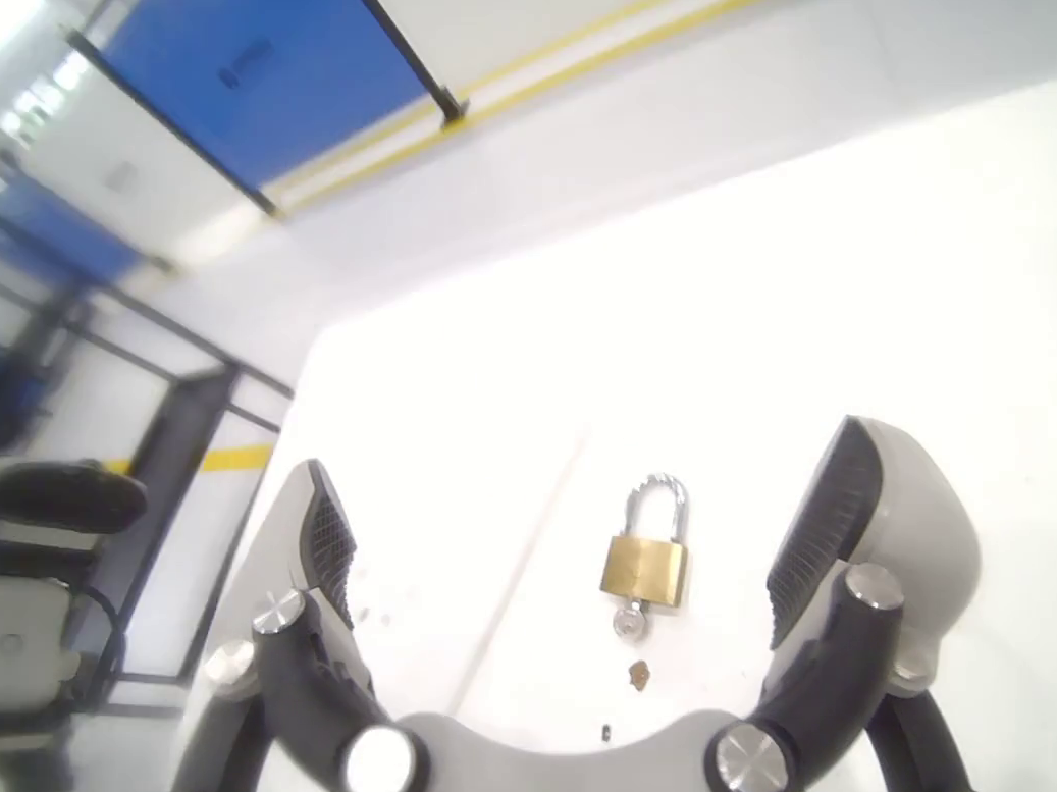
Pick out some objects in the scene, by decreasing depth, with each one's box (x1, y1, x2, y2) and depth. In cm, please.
white partition panel: [23, 344, 168, 461]; 260.2 cm
white partition panel: [23, 70, 260, 264]; 256.5 cm
white partition panel: [124, 415, 274, 677]; 157.9 cm
brass padlock: [600, 474, 688, 639]; 26.8 cm

